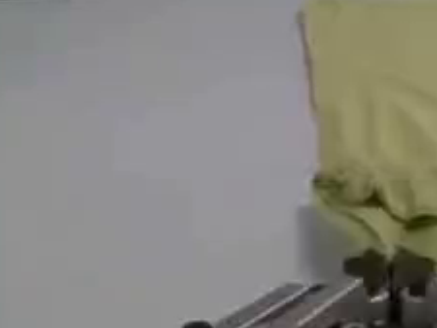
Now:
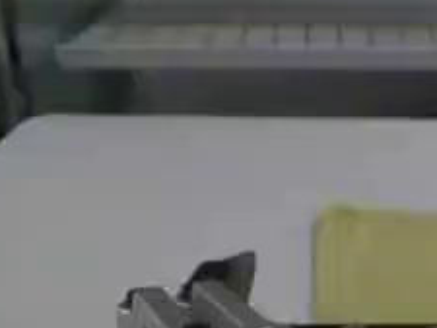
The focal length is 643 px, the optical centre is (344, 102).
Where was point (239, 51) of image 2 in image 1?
out of view
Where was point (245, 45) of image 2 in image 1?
out of view
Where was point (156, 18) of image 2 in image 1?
out of view
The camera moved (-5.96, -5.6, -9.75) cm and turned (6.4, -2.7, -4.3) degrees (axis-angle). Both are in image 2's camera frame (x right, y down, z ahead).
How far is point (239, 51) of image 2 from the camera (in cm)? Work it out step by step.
In image 1: out of view, so can't triangulate
Depth ≈ 107.0 cm
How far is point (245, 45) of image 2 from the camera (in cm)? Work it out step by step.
In image 1: out of view, so can't triangulate
Depth ≈ 109.1 cm
